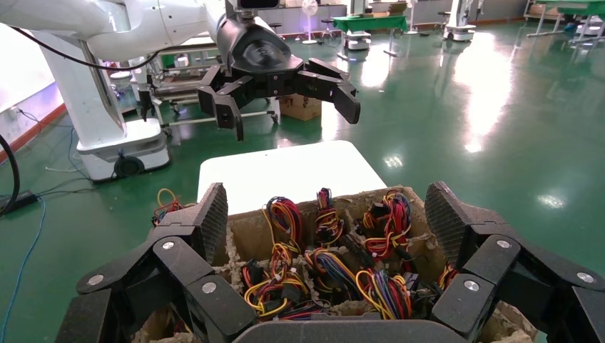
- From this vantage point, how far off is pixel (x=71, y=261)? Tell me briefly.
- From the lens, pixel (x=71, y=261) is about 5.2 feet away.
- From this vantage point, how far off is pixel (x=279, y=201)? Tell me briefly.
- From the lens, pixel (x=279, y=201) is about 1.5 feet away.
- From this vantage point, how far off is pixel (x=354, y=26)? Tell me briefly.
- From the lens, pixel (x=354, y=26) is about 13.5 feet away.
